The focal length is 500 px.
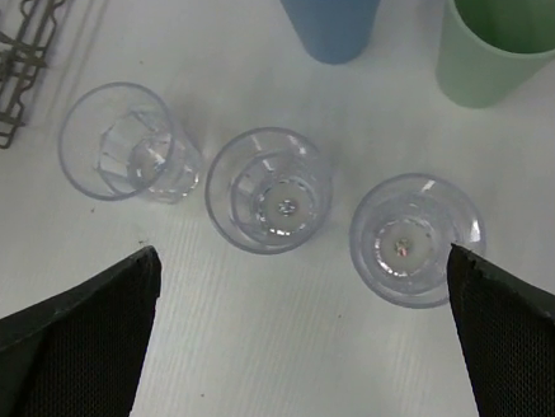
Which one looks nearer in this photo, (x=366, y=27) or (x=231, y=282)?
(x=366, y=27)

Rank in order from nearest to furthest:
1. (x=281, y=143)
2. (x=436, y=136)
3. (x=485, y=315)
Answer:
(x=485, y=315), (x=281, y=143), (x=436, y=136)

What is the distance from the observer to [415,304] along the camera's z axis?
0.379 metres

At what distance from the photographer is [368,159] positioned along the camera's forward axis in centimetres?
40.0

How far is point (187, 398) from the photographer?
0.397 meters

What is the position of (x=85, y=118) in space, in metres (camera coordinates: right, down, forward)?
(-0.135, -0.063, 0.357)

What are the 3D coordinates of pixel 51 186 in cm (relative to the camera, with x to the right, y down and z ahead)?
(-19.5, -1.9, 43.9)

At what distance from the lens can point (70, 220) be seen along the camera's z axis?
1.417ft

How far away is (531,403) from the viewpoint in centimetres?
9.3

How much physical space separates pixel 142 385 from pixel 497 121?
1.159ft

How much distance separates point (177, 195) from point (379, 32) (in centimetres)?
21.8

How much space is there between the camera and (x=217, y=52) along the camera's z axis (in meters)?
0.433

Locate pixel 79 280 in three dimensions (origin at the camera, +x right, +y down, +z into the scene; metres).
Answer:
(-0.164, 0.059, 0.424)

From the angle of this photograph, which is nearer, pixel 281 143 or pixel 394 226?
pixel 281 143

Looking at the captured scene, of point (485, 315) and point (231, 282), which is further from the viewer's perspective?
point (231, 282)

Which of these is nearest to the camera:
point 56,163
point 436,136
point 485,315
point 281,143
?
point 485,315

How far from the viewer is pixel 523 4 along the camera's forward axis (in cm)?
32.7

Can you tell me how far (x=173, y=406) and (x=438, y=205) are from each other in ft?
0.856

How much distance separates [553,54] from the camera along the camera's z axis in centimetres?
26.3

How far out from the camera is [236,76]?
1.401 feet

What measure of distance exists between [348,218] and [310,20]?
0.154 m

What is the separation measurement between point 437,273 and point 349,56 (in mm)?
188

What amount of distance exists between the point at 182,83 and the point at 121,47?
0.068 meters
